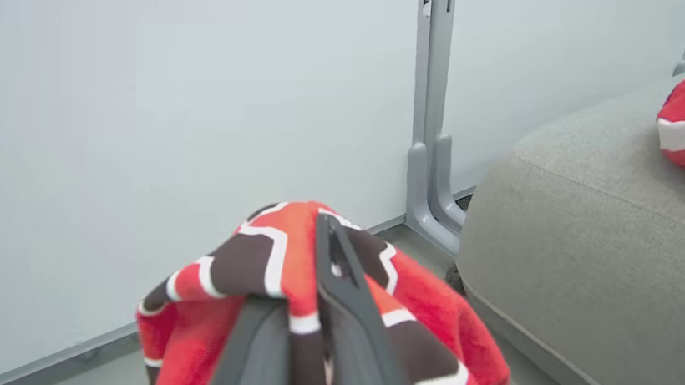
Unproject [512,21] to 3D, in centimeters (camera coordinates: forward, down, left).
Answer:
(82.1, -32.7, -32.3)

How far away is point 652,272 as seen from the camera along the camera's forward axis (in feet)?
1.364

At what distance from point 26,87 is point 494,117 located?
83.5cm

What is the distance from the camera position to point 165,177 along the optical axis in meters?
0.557

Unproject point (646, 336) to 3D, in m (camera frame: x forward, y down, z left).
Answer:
(0.427, 0.144, -0.303)

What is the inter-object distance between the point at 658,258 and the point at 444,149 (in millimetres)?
472

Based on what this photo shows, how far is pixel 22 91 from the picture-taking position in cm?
42.3

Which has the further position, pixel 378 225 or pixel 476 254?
pixel 378 225

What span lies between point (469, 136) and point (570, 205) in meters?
0.435

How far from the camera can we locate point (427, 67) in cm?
75.6

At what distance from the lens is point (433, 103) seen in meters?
0.798

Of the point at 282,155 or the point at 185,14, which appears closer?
the point at 185,14

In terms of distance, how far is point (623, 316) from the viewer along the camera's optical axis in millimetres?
442

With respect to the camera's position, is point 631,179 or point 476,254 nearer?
point 631,179

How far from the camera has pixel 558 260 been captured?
49.1cm

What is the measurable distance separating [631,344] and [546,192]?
0.180 m

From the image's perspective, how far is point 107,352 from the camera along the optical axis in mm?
661

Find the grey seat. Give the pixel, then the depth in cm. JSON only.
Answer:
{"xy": [615, 268], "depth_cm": 44.2}
